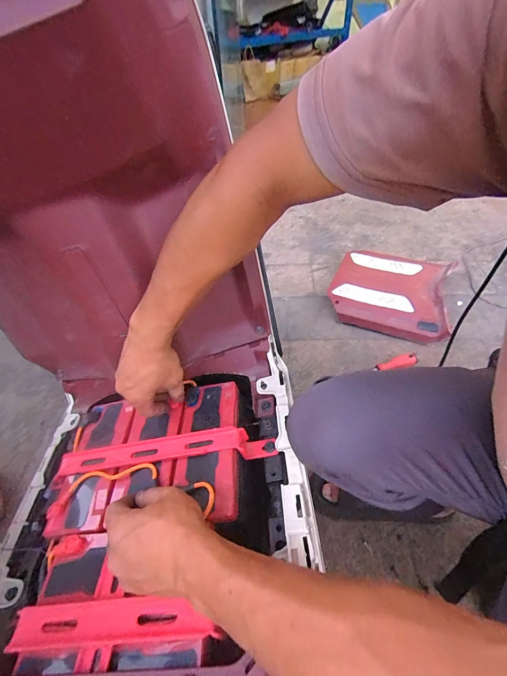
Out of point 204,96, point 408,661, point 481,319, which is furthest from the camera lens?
point 481,319

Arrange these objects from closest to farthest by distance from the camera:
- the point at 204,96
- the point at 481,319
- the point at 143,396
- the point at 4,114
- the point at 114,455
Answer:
1. the point at 4,114
2. the point at 204,96
3. the point at 143,396
4. the point at 114,455
5. the point at 481,319

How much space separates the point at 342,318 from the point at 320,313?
0.259ft

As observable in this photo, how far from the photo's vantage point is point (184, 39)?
0.819 ft

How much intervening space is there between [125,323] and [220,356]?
0.468 ft

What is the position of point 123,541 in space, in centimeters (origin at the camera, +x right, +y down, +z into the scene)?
(-10.8, 17.1, 25.3)

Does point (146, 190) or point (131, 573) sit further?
point (146, 190)

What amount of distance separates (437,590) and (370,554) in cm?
10.3

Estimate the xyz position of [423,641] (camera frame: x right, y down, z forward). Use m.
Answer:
(0.084, 0.149, 0.149)

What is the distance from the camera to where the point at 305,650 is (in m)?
0.167

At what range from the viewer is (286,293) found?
1.030 metres

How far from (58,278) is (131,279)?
0.287ft

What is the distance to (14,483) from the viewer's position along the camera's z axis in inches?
26.12

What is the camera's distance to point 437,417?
0.298 meters

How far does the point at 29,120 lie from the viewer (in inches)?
9.50

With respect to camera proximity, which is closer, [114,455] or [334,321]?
[114,455]

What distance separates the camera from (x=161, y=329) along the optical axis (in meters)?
0.335

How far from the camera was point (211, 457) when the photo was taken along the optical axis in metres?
0.368

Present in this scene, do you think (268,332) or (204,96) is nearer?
(204,96)

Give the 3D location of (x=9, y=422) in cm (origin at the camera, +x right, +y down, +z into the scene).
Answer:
(-60.0, 20.7, 74.2)

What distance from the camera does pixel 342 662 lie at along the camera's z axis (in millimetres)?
155

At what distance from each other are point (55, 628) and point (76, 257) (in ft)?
1.193

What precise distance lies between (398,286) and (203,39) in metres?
0.836
